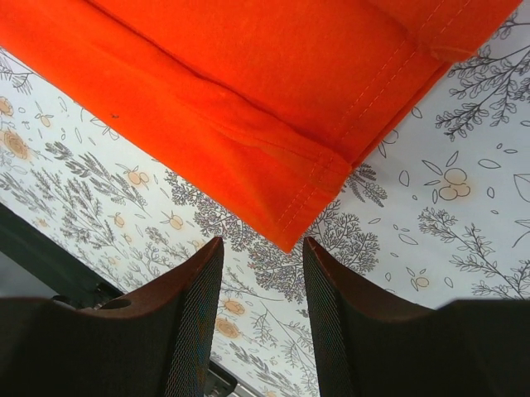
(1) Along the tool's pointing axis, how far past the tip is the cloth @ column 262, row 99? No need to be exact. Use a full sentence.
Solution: Counting only the direction the gripper points, the cloth @ column 262, row 99 is ahead of the jaw tips by 3 in.
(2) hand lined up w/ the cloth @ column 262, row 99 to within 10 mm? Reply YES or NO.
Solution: NO.
